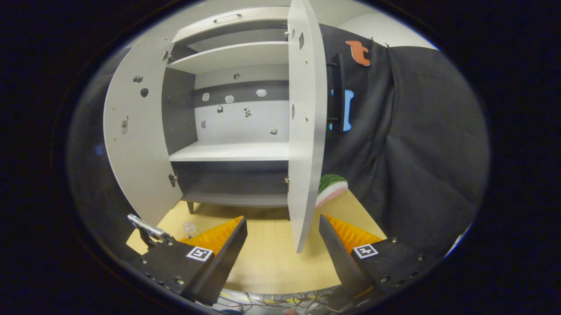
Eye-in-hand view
The spot at pixel (368, 181) has a depth from the camera of 98 centimeters.
The straight-line distance between the spot at pixel (178, 229) and the spot at pixel (236, 176) is 50 centimeters.
The scene depth at the spot at pixel (271, 96) is 64 centimeters.
The nearer to the camera, of the spot at pixel (182, 96) and the spot at pixel (356, 208), is the spot at pixel (182, 96).
The depth of the spot at pixel (236, 176) exceeds that of the spot at pixel (250, 145) by 14 centimeters.
The photo places the spot at pixel (178, 229) at a depth of 48 centimeters.
